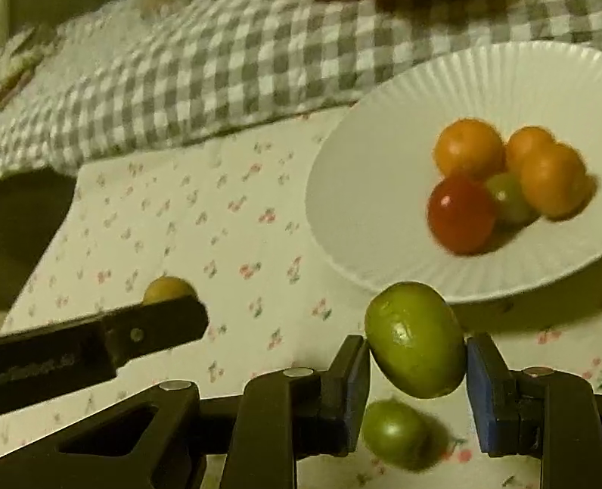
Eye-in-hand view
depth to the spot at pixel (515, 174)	288 mm.
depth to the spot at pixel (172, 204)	476 mm.
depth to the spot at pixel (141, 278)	424 mm.
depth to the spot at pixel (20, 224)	769 mm.
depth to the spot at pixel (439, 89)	364 mm.
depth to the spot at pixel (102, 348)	170 mm.
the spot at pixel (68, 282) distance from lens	474 mm.
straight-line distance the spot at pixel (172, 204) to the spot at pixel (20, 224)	429 mm.
